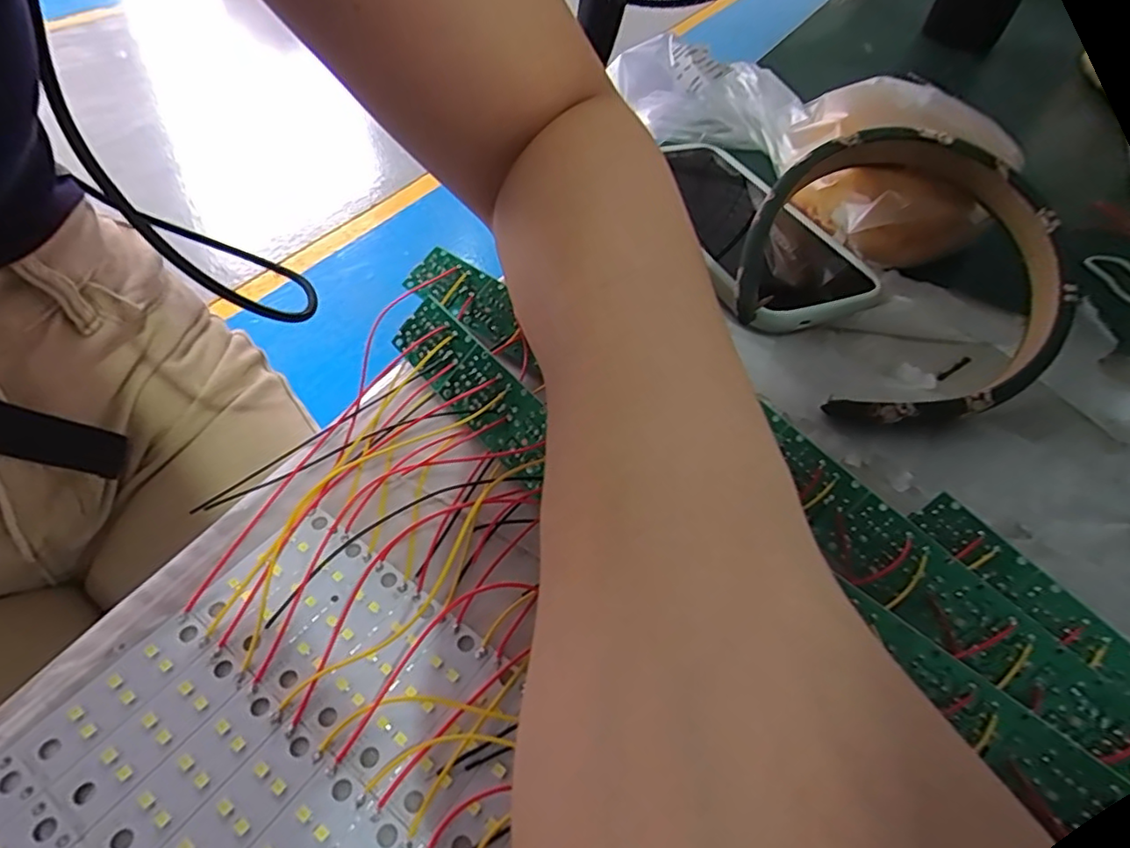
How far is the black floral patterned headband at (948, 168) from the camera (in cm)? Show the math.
Edges: (738, 288), (1078, 291)
Physical size: about 14.9 cm
Size in pixels = sqrt((1078 - 738)^2 + (291 - 288)^2) = 340 px
Focal length: about 590 px
Distance from the camera = focal length * physical size / size in pixels = 590 * 14.9 / 340 = 25.9 cm
